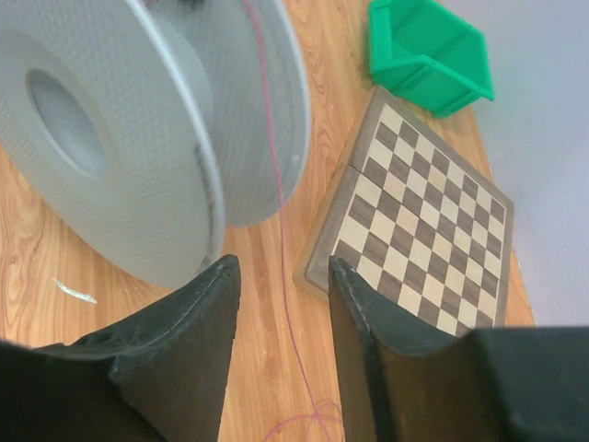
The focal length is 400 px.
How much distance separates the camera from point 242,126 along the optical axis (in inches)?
8.16

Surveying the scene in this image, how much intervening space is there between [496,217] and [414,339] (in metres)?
0.558

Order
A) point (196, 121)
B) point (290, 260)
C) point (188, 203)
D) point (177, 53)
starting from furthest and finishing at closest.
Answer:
point (290, 260) → point (177, 53) → point (188, 203) → point (196, 121)

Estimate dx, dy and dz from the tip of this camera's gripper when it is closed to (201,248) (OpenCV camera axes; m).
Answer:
(-0.037, -0.005, 0.026)

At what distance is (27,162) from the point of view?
23.8 cm

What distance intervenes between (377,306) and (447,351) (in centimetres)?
5.5

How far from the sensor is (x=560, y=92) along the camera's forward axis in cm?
54.6

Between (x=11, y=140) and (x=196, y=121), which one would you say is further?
(x=11, y=140)

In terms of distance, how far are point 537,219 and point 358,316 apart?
1.963 feet

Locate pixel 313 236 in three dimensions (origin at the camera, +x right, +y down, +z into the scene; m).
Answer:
(0.019, 0.015, 0.402)

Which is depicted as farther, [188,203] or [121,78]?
[188,203]

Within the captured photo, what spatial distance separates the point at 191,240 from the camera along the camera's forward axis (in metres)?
0.176

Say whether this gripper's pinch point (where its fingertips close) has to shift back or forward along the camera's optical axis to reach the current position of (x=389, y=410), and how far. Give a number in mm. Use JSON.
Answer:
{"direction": "back", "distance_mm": 90}

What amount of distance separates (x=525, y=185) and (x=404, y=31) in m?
0.293

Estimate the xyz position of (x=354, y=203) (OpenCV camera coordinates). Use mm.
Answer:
(65, -18, 425)

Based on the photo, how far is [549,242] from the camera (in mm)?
562

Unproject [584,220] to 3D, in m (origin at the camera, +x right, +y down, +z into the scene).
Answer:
(0.393, -0.001, 0.525)

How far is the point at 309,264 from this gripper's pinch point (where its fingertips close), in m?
0.229

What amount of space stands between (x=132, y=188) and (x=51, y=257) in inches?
6.25

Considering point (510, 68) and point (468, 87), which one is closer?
point (468, 87)

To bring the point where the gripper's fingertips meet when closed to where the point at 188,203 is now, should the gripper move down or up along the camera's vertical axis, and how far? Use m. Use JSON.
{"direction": "up", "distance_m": 0.024}

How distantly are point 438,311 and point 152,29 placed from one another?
1.374ft

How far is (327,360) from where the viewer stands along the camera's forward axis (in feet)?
1.262

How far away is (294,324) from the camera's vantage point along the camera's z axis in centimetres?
37.6

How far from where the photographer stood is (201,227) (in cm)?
16.5

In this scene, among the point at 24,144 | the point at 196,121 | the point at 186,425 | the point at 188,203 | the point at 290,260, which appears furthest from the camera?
the point at 290,260

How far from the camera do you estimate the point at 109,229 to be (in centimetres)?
22.6
